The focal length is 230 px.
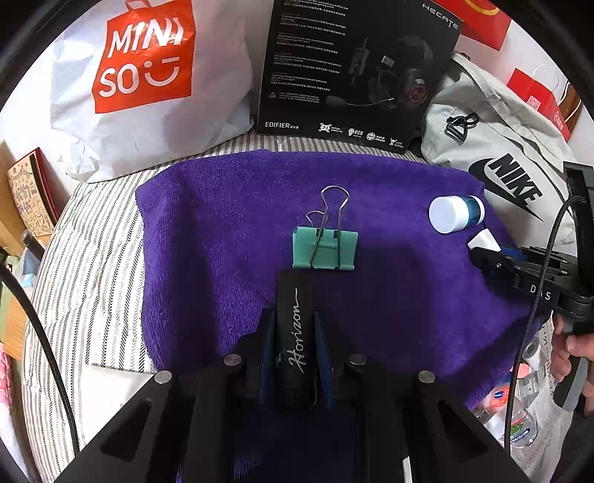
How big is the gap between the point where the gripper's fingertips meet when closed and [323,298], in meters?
0.02

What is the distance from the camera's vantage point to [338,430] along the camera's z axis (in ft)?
0.32

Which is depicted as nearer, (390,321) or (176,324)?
(176,324)

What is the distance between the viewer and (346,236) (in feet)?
0.47

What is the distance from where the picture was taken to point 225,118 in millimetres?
193

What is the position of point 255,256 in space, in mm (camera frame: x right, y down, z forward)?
(-25, -1, 147)

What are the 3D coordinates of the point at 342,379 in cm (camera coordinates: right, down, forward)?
(1.7, 4.2, 6.9)

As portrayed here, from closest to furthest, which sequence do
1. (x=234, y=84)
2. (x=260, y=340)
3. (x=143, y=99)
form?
1. (x=260, y=340)
2. (x=143, y=99)
3. (x=234, y=84)

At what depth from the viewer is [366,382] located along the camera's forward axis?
63mm

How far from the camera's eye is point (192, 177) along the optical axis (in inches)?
5.66

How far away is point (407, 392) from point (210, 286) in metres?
0.12

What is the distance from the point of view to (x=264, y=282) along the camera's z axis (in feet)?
0.46

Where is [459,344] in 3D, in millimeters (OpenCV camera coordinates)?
(128, 67, 133)

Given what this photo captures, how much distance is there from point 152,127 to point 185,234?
10.8 cm

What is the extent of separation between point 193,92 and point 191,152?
0.236 ft

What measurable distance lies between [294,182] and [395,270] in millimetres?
103

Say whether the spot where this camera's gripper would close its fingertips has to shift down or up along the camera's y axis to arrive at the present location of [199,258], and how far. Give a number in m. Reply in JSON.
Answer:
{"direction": "up", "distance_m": 0.035}

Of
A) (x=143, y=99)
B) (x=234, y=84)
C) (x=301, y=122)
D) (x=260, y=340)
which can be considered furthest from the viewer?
(x=301, y=122)

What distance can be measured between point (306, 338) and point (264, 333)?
26 millimetres

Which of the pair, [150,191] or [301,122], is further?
[301,122]

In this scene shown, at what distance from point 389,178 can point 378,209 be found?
36 mm

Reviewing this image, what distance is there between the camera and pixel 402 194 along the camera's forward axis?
205mm

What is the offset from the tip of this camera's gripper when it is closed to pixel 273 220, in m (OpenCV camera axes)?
(-0.014, -0.062, 0.033)

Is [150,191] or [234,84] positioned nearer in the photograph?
[150,191]

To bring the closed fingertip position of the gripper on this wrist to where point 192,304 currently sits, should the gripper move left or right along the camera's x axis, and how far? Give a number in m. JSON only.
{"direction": "left", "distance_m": 0.054}

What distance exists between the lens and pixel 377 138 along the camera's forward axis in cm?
25.6

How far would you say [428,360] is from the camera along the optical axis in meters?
0.12
